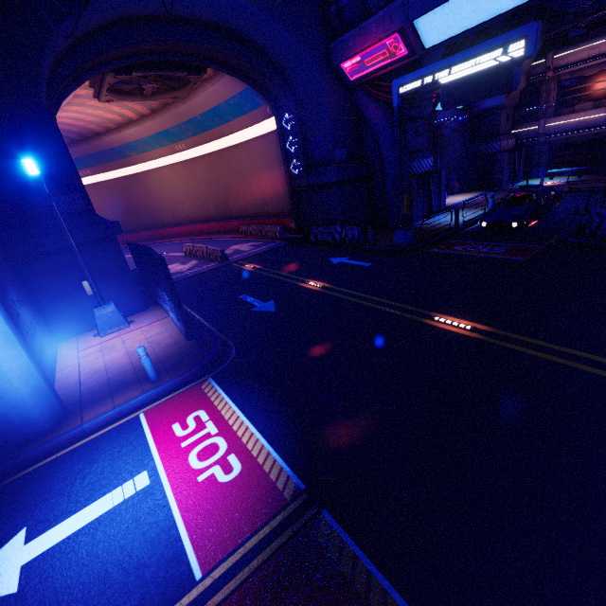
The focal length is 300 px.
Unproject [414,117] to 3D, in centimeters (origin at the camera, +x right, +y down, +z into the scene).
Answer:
(699, -1163, 1903)

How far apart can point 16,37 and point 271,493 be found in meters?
15.6

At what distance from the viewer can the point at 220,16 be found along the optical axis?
14.6 metres

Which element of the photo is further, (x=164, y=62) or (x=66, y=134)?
(x=66, y=134)

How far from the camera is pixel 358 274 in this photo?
13.6 m

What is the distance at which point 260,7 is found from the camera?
1412 centimetres

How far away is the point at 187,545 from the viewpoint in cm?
442

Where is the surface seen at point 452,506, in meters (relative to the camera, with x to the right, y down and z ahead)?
(2.10, 2.86, 4.27)

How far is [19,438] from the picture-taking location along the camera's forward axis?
265 inches

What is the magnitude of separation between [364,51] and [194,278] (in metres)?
14.9

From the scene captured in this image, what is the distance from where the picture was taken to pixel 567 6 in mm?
17734

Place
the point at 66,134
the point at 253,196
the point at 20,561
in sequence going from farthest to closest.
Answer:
the point at 66,134
the point at 253,196
the point at 20,561

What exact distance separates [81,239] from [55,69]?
739 centimetres

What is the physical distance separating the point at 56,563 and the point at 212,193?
31063 millimetres

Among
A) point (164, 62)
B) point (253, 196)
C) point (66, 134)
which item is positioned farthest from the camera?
point (66, 134)

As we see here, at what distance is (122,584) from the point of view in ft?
13.5

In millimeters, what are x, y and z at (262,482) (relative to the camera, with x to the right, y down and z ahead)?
(-681, 3035, 5125)

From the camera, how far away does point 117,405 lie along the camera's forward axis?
752cm

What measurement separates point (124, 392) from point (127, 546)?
421 centimetres

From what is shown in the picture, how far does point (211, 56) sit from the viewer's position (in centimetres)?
1716

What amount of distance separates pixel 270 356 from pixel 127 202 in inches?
1462

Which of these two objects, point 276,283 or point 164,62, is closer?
point 276,283

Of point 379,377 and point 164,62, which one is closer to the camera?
point 379,377
